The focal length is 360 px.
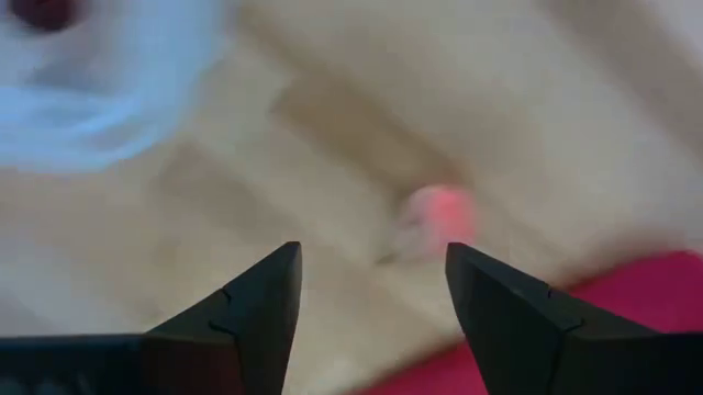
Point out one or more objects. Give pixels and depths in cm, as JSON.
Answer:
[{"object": "small pink berry", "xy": [441, 214], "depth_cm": 14.4}]

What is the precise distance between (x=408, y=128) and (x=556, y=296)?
0.079 meters

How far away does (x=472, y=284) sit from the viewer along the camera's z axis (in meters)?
0.089

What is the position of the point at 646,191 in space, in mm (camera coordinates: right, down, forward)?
(112, -3, 134)

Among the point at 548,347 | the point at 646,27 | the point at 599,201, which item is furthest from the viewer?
the point at 599,201

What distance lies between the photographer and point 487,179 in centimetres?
13.7

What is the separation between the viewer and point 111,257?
0.167 m

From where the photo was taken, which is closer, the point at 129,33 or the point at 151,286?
the point at 129,33

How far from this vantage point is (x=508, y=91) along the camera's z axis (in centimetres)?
12.4

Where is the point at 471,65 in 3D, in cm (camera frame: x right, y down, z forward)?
(4.1, -4.6, 12.2)

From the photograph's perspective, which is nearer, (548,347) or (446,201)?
(548,347)

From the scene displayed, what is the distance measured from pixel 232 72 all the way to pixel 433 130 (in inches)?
3.05

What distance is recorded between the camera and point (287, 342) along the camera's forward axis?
0.087 meters

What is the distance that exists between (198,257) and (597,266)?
0.565 ft

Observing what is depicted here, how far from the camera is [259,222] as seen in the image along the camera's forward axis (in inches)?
5.96

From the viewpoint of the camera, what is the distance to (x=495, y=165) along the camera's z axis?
5.29 inches

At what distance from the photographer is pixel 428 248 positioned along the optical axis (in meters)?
0.150

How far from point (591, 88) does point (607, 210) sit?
0.049m
